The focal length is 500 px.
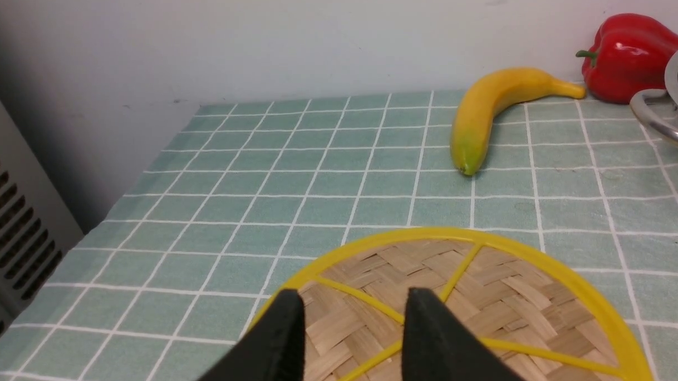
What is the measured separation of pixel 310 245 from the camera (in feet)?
1.213

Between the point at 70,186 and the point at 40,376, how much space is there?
1.588 ft

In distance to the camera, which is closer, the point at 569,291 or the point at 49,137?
the point at 569,291

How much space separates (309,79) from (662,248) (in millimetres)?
372

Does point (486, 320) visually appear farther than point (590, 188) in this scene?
No

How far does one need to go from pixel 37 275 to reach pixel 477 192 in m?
0.545

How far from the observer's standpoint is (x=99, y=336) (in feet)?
1.084

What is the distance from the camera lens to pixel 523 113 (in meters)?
0.472

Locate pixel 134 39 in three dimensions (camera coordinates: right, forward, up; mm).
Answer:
(-226, 564, 167)

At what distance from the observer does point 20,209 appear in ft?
1.992

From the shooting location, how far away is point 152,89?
0.602 metres

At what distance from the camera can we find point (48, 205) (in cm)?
64.8

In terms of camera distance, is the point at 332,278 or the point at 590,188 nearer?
the point at 332,278

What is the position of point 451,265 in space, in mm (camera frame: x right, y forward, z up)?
(68, 301, -45)

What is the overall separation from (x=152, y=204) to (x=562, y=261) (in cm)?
33.3

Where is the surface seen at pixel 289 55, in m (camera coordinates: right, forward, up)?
(-0.053, 0.543, 0.144)

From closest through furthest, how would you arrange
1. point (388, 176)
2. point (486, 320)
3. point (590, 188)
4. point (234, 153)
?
point (486, 320)
point (590, 188)
point (388, 176)
point (234, 153)

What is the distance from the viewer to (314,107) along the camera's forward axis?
54.7cm

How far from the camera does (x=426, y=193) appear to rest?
15.67 inches

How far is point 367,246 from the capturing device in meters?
0.339

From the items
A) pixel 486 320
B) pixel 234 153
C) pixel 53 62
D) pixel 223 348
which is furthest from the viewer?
pixel 53 62

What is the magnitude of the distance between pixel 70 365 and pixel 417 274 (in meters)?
0.223

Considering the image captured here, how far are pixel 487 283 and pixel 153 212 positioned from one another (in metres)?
0.289
